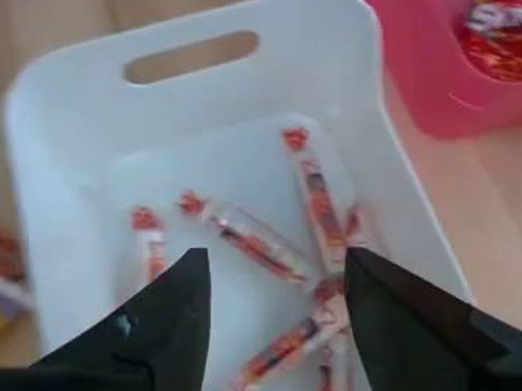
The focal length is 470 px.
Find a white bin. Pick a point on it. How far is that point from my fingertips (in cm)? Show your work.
Where the fingertips would meet: at (290, 273), depth ≈ 10.9 cm
White bin: at (61, 95), depth ≈ 17.8 cm
Ahead = object depth - fingertip depth = 17.8 - 10.9 = 6.9 cm
Right of the fingertips ≈ -8.1 cm
Down from the fingertips ≈ -5.5 cm
Total distance = sqrt(ahead^2 + right^2 + down^2) = sqrt(6.9^2 + (-8.1)^2 + (-5.5)^2) = 12.0 cm
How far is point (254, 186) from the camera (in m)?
0.23
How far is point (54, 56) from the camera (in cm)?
16.5
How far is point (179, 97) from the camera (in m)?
0.21
